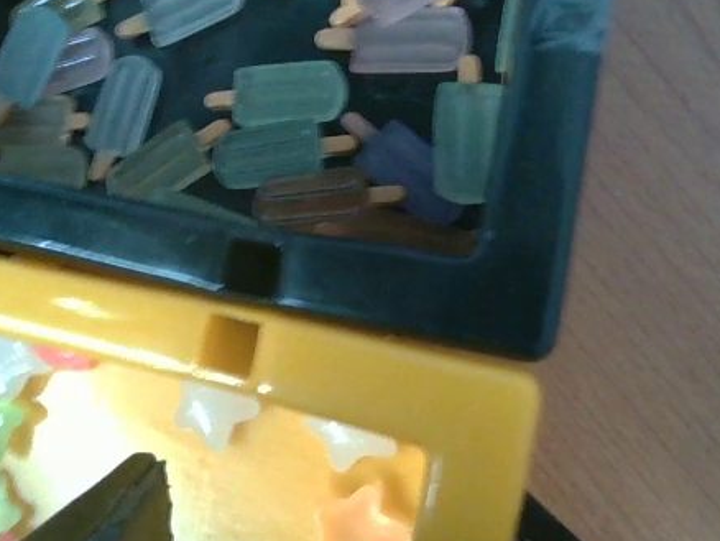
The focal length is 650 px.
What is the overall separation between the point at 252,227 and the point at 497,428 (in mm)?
37

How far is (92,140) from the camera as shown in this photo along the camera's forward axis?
0.168m

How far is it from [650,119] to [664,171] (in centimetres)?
1.2

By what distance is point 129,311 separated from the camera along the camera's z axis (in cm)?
8.0

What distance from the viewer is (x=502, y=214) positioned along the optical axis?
2.89 inches

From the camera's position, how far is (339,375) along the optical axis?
2.90 inches

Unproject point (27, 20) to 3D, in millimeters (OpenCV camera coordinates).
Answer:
(-93, -70, 173)

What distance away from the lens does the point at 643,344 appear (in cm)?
14.1

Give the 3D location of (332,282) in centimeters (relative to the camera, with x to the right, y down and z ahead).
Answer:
(-0.3, 0.1, 7.6)

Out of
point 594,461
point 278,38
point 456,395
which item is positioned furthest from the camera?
point 278,38

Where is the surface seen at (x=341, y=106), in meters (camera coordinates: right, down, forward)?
(-0.005, -0.040, 0.156)

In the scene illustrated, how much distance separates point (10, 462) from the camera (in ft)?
0.530

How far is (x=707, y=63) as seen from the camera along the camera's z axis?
14.6 cm

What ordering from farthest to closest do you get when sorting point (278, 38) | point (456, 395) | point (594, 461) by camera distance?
1. point (278, 38)
2. point (594, 461)
3. point (456, 395)

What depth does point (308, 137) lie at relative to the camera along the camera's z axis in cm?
15.6

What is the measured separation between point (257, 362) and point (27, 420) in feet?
0.385

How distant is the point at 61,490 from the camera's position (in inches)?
6.24

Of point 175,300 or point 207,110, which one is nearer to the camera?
point 175,300

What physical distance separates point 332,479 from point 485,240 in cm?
9.1

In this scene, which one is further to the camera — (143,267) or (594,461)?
(594,461)

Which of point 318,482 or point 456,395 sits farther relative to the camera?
point 318,482

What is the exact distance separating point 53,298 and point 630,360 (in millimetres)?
115
